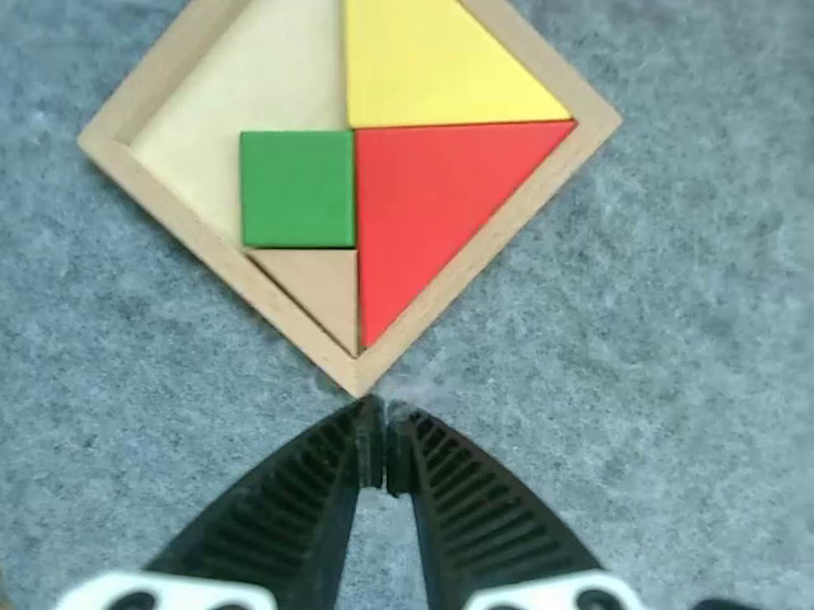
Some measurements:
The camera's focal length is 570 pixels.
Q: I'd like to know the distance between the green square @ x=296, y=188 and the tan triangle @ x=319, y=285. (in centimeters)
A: 3.1 cm.
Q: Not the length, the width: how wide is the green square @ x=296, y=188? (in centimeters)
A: 3.5 cm.
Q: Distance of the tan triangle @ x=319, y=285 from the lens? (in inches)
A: 7.2 in.
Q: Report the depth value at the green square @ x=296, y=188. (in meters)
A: 0.177 m.
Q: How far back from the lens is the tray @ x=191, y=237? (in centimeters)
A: 18.1 cm.
